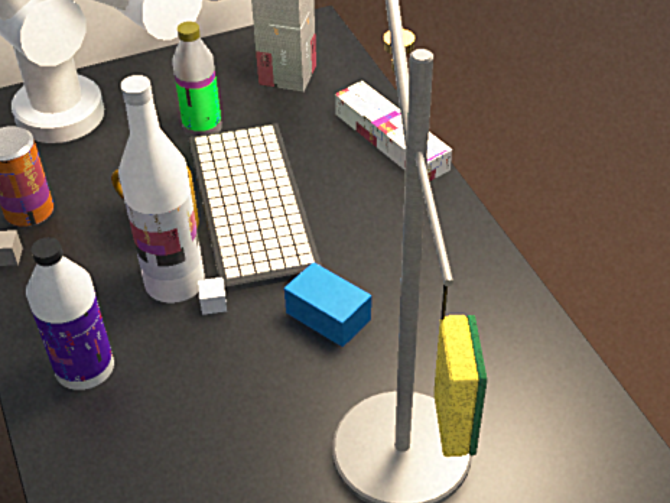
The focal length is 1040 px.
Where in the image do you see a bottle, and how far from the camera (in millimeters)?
(68, 318), 1120 millimeters

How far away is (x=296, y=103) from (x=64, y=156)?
34.8 cm

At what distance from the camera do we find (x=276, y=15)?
151.2cm

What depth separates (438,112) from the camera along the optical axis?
2810 millimetres

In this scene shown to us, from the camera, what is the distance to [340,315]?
1.216m

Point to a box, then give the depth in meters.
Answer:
[283, 16], 1.510 meters

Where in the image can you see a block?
(5, 247)

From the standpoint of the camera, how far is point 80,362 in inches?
46.09

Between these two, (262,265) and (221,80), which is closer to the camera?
(262,265)

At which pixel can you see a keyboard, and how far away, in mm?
(251,207), 1392 mm

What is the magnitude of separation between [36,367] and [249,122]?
0.509m

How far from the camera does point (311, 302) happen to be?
1231mm

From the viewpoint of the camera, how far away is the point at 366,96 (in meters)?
1.522

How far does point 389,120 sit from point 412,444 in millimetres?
532

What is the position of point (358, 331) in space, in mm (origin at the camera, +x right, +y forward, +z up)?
(29, 1256, -97)

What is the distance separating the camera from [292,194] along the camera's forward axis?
55.55 inches

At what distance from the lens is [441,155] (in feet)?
4.684

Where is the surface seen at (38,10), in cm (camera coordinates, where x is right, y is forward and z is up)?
(-38.5, 138.0, 31.1)

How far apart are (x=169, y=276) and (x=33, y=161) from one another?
0.247m
